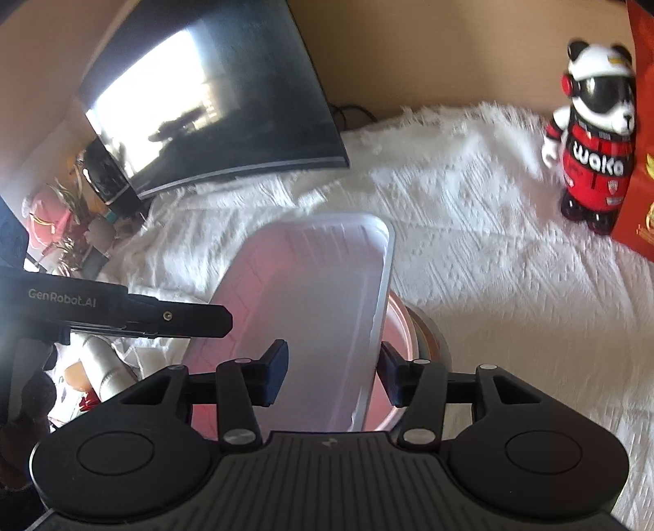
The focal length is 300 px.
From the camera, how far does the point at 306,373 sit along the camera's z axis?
0.483 ft

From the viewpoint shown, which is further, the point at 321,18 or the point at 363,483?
the point at 321,18

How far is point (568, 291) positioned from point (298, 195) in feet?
1.31

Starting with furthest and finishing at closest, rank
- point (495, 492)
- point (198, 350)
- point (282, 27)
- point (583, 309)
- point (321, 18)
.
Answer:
point (321, 18) → point (282, 27) → point (583, 309) → point (198, 350) → point (495, 492)

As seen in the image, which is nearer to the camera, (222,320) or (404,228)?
(222,320)

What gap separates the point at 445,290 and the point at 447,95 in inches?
11.42

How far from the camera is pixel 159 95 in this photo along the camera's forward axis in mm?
447

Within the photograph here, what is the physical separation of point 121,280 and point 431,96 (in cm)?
81.1

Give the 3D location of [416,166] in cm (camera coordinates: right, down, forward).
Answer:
(12.8, -15.9, 41.8)

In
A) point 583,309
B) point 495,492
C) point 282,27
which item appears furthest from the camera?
point 282,27

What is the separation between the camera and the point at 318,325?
6.30 inches

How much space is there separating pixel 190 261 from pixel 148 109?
0.34m

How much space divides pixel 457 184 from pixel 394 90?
7.24 inches

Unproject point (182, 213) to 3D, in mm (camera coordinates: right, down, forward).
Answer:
(-339, -141, 635)

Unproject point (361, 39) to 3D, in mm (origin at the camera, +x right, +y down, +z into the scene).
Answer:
(47, -353, 355)

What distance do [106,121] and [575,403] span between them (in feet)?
3.50

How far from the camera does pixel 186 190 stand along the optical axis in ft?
2.30

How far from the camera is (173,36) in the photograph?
0.33 metres

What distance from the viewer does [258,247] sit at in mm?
188

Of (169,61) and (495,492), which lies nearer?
(495,492)

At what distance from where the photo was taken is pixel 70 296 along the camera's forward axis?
0.10 m

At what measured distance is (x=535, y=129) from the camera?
313mm

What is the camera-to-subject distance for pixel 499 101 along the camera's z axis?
333mm
